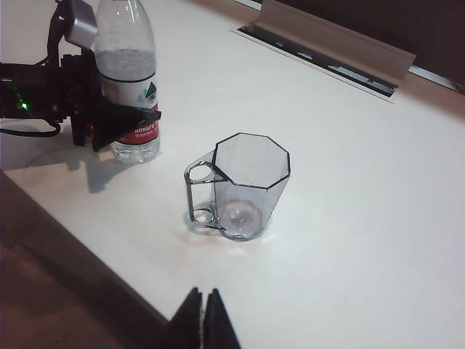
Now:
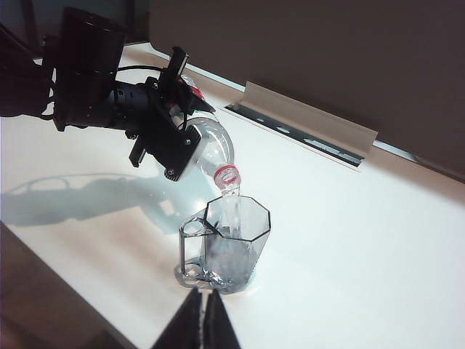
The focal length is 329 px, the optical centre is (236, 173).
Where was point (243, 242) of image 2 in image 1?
[258, 190]
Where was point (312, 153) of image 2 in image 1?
[338, 82]
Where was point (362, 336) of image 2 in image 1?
[389, 287]
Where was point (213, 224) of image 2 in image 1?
[223, 168]
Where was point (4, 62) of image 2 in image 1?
moved
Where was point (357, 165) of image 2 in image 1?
[389, 95]
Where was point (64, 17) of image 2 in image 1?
moved
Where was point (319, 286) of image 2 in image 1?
[342, 233]
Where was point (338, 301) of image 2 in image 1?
[363, 249]
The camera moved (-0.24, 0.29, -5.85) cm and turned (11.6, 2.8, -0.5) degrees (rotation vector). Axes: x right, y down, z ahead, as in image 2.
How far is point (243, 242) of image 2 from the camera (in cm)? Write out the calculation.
Same point in image 1: (258, 190)
Lens distortion: small
Corrected for the turn = (258, 190) rotated by (-11.6, -2.8, 0.5) degrees = (242, 258)
Parallax in y = 258 − 242 = 16 px
Pixels from centre = 258 − 173 = 85 px
Depth = (focal length × move down − pixels from centre × move ahead) / parallax = (329 × 0.29 − 85 × (-5.85)) / 16 = (95.41 − (-497.25)) / 16 = 592.66 / 16 = 37.0 cm
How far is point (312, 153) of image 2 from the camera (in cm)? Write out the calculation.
Same point in image 1: (338, 82)
Lens distortion: small
Corrected for the turn = (338, 82) rotated by (-11.6, -2.8, 0.5) degrees = (318, 152)
Parallax in x = 318 − 312 = 6 px, too small to triangulate
Depth ≈ 76.5 cm
